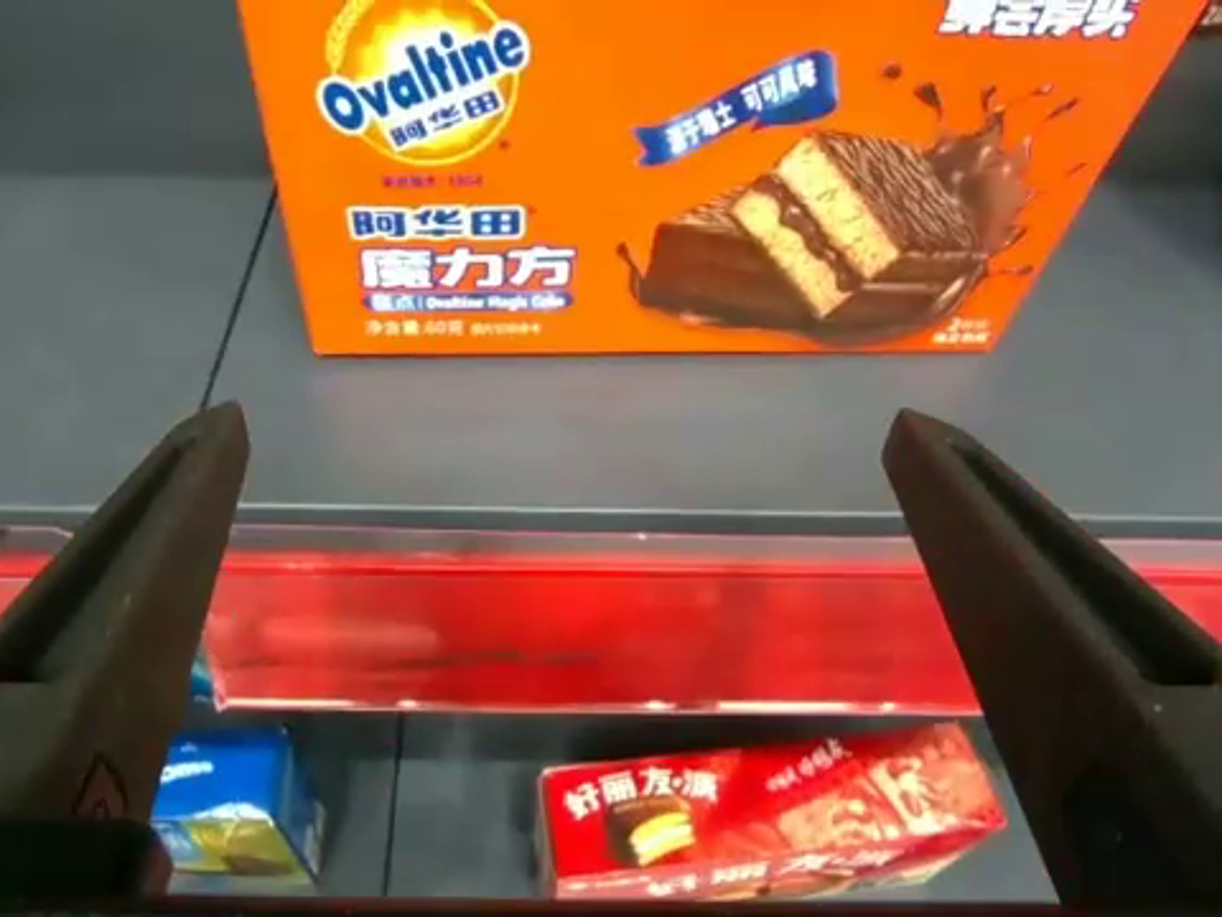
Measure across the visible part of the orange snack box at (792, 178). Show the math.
Physical span: about 18.1 cm
Opposite edges: (276, 178), (1095, 178)
Span in pixels = 1095 - 276 = 819 px
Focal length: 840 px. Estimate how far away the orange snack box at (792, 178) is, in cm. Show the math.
Depth = focal length * physical span / span in pixels = 840 * 18.1 / 819 = 18.6 cm
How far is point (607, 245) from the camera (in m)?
0.20
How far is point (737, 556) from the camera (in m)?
0.18
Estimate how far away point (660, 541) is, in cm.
18.2
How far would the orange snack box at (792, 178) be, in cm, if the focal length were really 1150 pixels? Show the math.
Depth = focal length * physical span / span in pixels = 1150 * 18.1 / 819 = 25.4 cm
